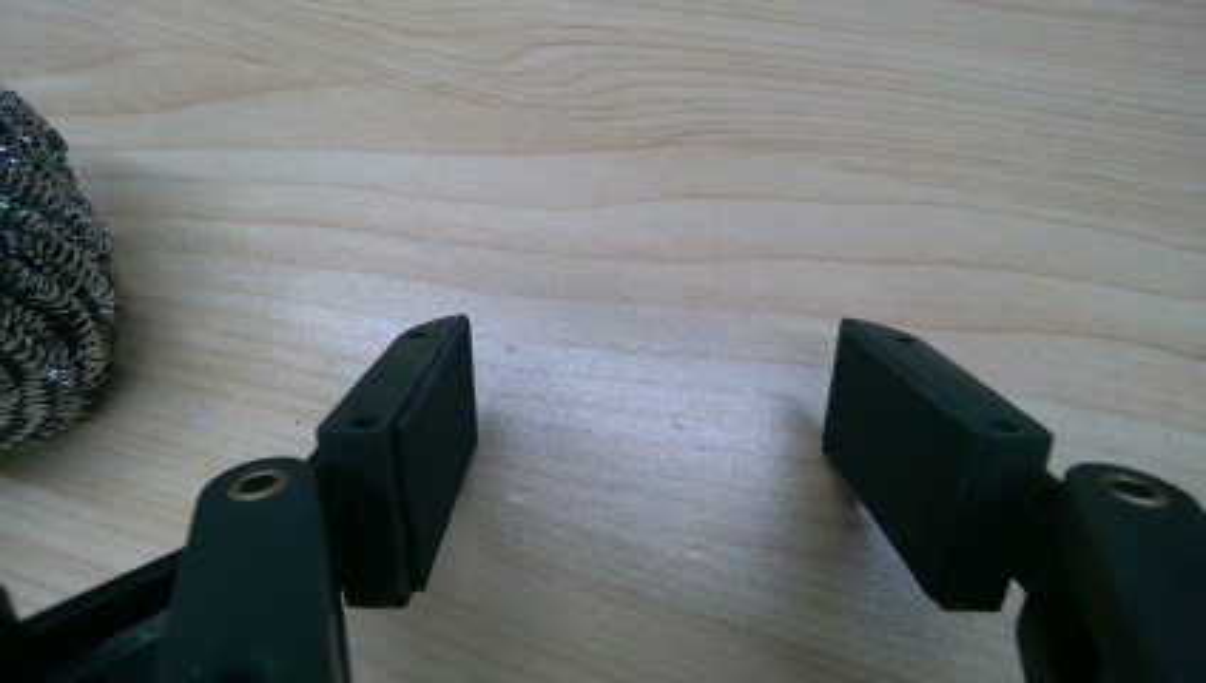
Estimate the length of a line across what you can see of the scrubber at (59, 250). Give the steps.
Physical span ≈ 5.2 cm
Edges: (59, 138), (59, 431)
Span in pixels = 431 - 138 = 293 px
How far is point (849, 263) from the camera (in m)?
0.126
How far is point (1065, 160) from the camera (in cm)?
14.0
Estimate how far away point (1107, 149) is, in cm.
14.3
